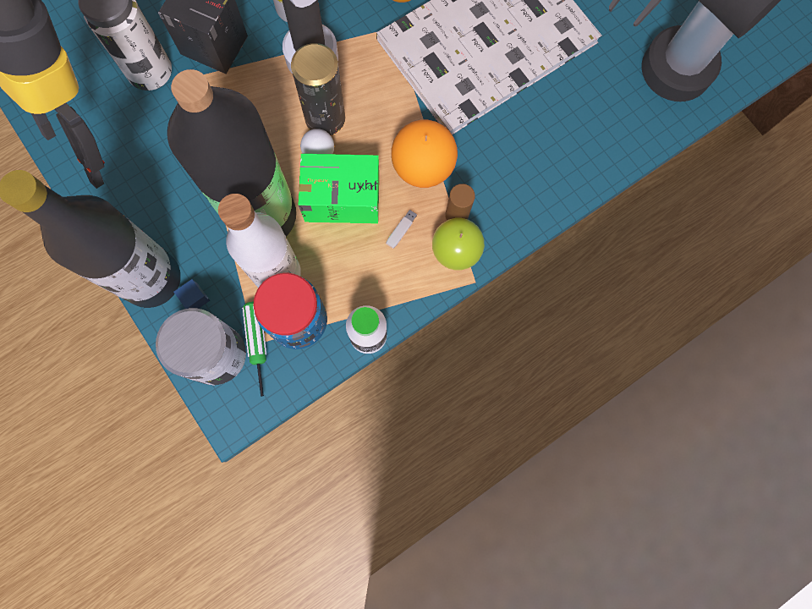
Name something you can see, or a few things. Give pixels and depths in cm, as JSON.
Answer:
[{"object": "plug", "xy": [401, 229], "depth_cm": 84.0}, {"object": "box", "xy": [205, 30], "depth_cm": 79.9}]

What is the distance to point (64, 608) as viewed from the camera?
132.7cm

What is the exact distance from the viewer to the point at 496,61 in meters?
0.880

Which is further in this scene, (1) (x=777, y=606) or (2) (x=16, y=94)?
(2) (x=16, y=94)

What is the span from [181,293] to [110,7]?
0.328 meters

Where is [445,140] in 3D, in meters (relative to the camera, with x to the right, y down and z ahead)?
(0.047, -0.197, 0.798)

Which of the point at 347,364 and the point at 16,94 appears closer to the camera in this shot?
the point at 16,94

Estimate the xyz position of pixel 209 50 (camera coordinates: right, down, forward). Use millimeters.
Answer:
(-248, -321, 838)

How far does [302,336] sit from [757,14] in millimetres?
598

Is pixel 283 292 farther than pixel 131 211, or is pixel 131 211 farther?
pixel 131 211

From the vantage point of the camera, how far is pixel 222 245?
83.8 centimetres

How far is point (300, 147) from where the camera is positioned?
2.757ft

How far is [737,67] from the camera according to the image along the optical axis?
2.973 feet

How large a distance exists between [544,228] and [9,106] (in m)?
0.716

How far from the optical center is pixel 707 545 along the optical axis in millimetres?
496

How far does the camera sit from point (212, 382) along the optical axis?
2.532 feet

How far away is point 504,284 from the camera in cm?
148.3

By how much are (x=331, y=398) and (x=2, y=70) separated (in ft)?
3.198
